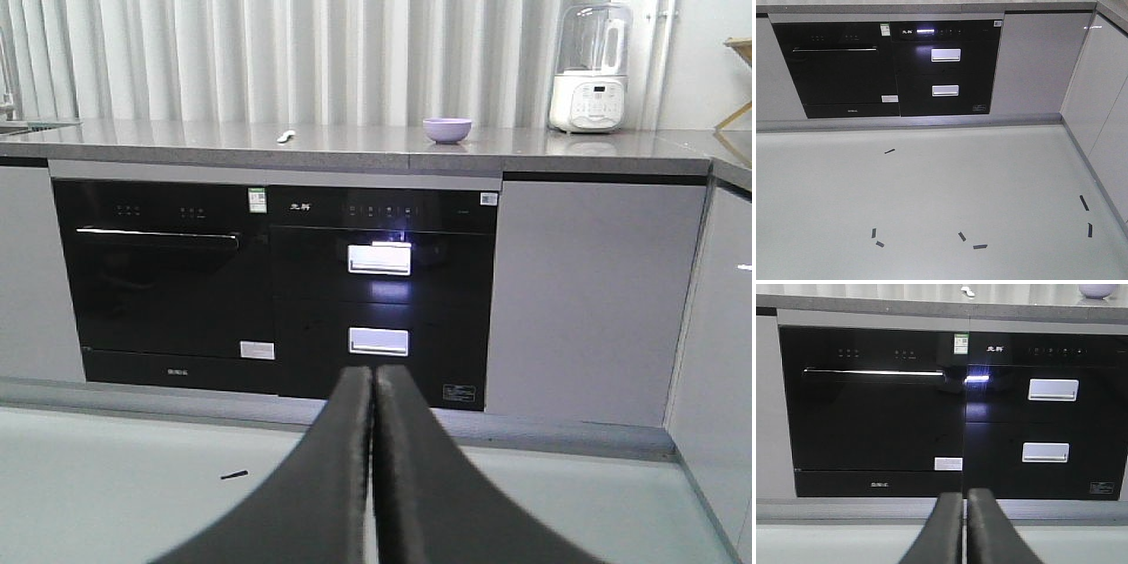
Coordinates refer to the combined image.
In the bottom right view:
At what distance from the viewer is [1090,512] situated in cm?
170.7

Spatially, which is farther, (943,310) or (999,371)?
(999,371)

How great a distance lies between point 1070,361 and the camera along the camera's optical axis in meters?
1.426

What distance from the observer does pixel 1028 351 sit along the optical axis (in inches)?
55.47

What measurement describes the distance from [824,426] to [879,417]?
184 millimetres

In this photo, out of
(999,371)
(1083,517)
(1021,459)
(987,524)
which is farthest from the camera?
(1083,517)

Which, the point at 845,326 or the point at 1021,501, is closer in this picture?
the point at 845,326

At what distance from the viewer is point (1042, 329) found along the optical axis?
54.21 inches

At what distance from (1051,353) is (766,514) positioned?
3.799ft

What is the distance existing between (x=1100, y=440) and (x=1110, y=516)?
355mm

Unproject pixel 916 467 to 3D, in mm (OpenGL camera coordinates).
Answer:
(-88, -154, -1571)

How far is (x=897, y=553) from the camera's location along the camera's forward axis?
1.517 m

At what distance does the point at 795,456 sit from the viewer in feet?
5.061

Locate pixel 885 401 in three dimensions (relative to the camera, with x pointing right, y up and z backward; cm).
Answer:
(-18.3, 7.3, -145.0)

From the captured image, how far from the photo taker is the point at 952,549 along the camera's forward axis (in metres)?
0.092

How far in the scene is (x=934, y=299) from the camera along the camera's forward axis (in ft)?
4.439

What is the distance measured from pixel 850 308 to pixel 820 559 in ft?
2.657
